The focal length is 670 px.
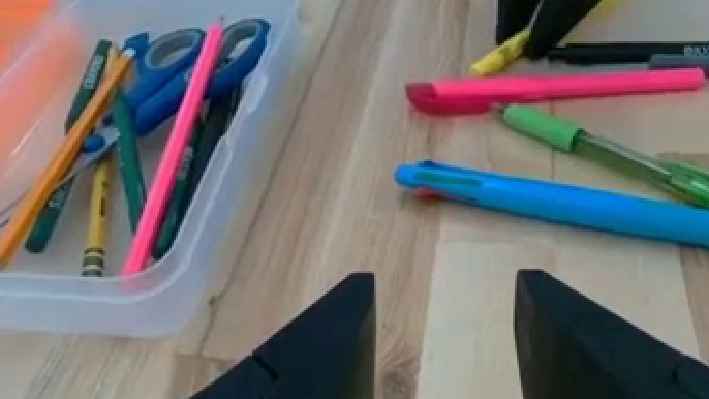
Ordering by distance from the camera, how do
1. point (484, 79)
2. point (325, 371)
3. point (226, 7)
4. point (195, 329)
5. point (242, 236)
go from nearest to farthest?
point (325, 371)
point (195, 329)
point (242, 236)
point (484, 79)
point (226, 7)

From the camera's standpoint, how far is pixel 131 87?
0.34 meters

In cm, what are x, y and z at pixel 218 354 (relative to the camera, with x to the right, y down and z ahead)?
(-4.7, 5.4, 23.5)

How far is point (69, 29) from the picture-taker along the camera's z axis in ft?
1.25

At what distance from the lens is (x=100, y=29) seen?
394 millimetres

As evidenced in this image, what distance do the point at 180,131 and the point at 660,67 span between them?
22.6 centimetres

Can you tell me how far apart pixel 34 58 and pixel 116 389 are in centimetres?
20.1

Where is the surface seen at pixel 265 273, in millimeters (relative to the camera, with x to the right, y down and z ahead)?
(-34, 28, 260)

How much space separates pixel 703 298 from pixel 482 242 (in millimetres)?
79

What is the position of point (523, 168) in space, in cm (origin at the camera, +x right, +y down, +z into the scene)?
(7.2, -1.3, 28.3)

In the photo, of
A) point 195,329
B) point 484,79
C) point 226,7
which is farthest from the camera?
point 226,7

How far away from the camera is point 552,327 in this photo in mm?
84

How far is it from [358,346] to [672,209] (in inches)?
7.56

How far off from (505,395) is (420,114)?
153 millimetres

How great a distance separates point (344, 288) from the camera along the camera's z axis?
100 millimetres

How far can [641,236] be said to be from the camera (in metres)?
0.24

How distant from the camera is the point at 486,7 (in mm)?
389

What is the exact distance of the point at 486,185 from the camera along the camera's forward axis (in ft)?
0.85

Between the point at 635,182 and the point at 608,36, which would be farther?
the point at 608,36

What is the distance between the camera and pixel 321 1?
0.42 m

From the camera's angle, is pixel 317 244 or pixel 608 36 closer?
pixel 317 244

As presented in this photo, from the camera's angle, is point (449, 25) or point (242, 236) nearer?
point (242, 236)

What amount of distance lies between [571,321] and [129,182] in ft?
0.77
